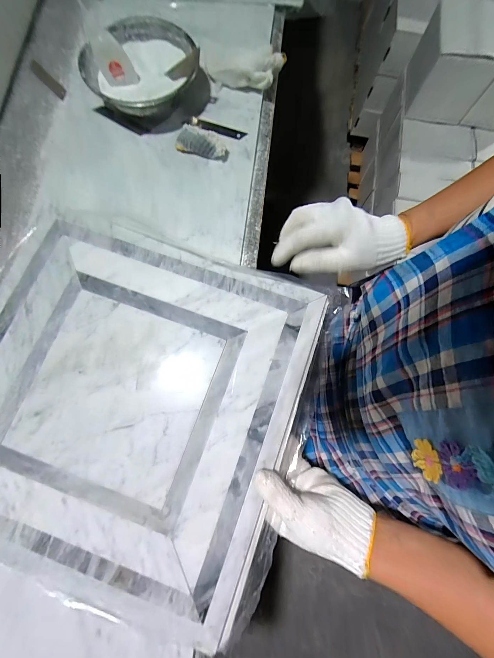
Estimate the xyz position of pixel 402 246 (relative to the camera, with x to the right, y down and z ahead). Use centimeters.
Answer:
(17.5, -9.3, 31.4)

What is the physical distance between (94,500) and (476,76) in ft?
4.730

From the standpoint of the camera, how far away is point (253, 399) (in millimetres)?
332

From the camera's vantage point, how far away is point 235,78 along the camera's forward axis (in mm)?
449

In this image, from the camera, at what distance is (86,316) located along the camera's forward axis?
0.353 m

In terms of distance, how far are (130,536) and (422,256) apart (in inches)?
15.04

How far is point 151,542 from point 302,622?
3.556 ft

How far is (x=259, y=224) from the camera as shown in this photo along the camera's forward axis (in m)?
0.419

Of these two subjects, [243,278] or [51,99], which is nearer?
[243,278]

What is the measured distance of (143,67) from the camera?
44.5 cm

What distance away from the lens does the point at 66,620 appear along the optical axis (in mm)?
288

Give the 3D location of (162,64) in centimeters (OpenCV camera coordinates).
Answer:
(-13.8, -43.2, 45.0)

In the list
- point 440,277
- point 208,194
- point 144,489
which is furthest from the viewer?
point 208,194

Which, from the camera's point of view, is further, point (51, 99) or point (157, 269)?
point (51, 99)

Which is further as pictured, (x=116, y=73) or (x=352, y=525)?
(x=116, y=73)

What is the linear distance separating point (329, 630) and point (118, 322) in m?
1.301

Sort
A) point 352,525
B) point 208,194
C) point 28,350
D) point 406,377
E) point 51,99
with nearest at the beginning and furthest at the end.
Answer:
point 406,377 < point 352,525 < point 28,350 < point 208,194 < point 51,99

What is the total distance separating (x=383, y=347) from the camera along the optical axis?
0.726 feet

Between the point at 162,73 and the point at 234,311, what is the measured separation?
41.1cm

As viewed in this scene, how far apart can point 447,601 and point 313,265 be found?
0.332 m

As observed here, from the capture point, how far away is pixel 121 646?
0.285 meters

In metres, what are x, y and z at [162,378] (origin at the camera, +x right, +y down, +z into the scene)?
(-0.102, 0.059, 0.336)

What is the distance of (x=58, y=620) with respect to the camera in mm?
288
